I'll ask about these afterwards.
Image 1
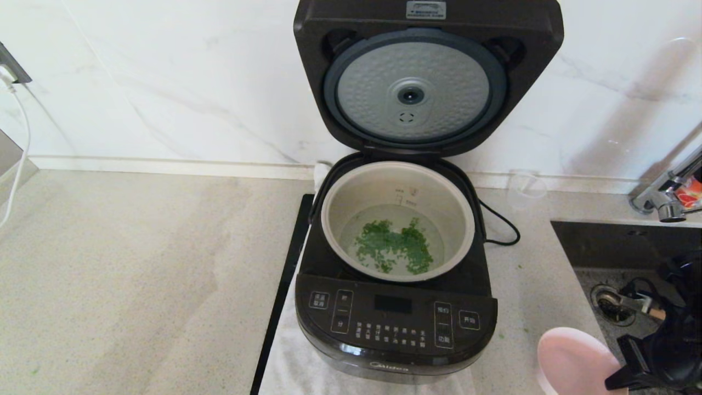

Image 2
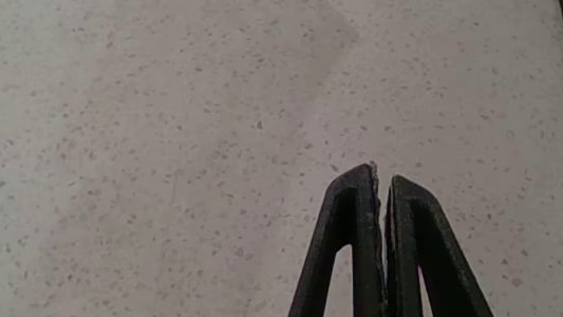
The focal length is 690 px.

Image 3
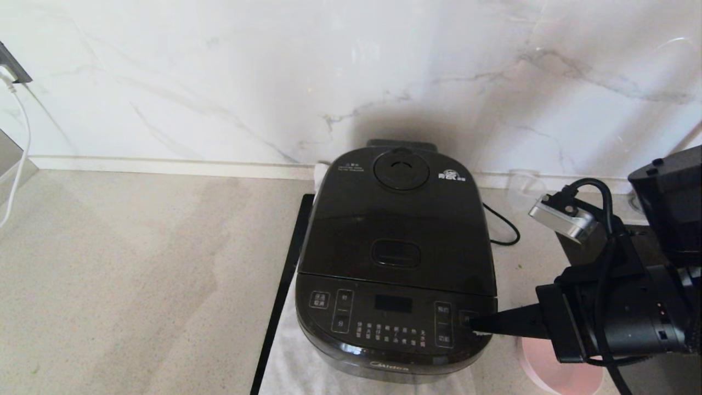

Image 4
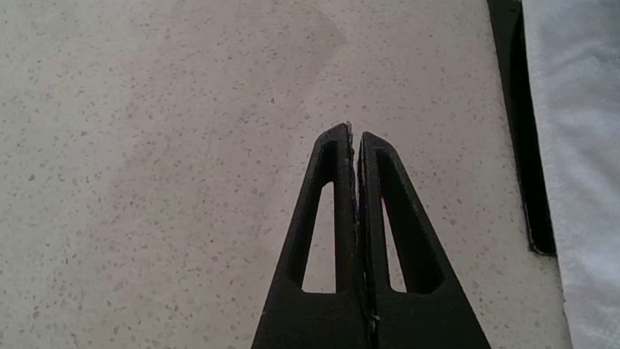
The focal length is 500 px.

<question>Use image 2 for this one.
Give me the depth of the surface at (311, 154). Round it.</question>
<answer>That's 35 cm.</answer>
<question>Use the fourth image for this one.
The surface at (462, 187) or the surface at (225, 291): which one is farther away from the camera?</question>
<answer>I'd go with the surface at (462, 187).</answer>
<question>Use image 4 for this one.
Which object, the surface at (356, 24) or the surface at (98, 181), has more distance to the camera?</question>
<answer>I think the surface at (356, 24).</answer>
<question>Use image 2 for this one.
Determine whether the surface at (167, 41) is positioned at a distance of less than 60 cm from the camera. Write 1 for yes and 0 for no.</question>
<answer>1</answer>
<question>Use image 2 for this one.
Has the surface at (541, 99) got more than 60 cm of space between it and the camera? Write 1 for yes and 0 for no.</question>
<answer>0</answer>
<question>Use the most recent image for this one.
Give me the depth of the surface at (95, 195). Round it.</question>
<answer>Estimated at 31 cm.</answer>
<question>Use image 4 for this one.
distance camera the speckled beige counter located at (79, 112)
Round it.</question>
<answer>34 cm.</answer>
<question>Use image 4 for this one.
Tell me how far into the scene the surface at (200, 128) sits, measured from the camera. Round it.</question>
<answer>The depth is 34 cm.</answer>
